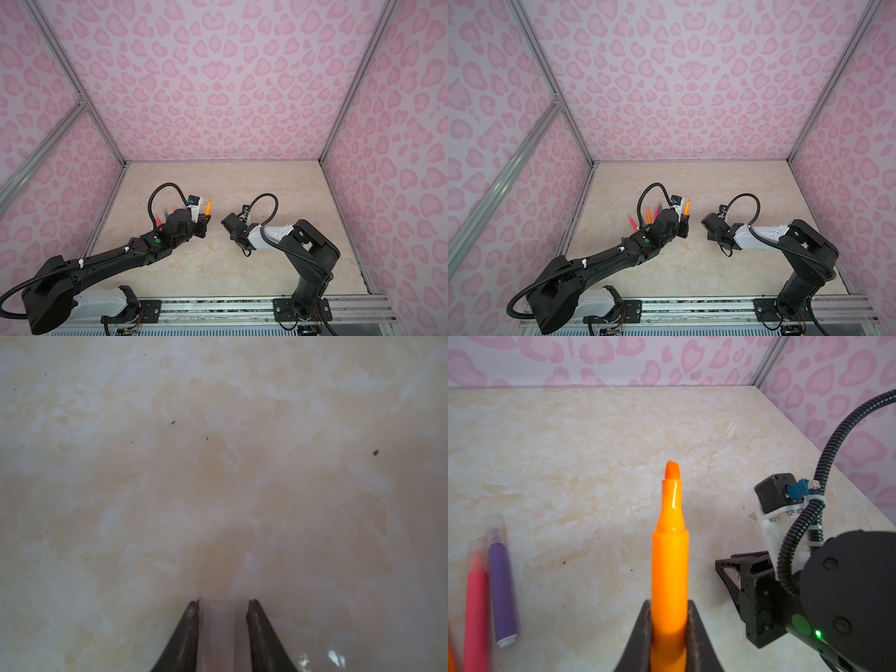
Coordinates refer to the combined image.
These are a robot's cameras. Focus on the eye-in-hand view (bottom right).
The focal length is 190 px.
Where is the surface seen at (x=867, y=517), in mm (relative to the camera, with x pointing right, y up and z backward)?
(442, -29, -436)

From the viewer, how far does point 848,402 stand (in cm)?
51.1

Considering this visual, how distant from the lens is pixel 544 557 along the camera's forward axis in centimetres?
22.8

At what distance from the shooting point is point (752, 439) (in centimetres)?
47.9

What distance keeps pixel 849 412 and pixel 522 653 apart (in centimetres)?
79.3

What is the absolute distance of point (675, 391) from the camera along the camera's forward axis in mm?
506

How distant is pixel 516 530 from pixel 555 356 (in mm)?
351

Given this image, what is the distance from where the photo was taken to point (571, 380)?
422 mm

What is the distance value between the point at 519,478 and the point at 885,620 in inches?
14.66

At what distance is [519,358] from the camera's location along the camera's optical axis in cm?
35.9

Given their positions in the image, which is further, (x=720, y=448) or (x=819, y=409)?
(x=819, y=409)

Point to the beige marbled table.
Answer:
(580, 452)

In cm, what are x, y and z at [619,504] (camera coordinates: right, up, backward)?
(-8.2, 0.0, -29.1)

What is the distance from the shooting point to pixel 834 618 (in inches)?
3.52

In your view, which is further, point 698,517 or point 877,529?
point 877,529

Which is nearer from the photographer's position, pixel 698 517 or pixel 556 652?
pixel 556 652

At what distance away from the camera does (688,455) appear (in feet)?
1.271

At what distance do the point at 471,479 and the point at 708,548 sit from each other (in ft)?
1.139
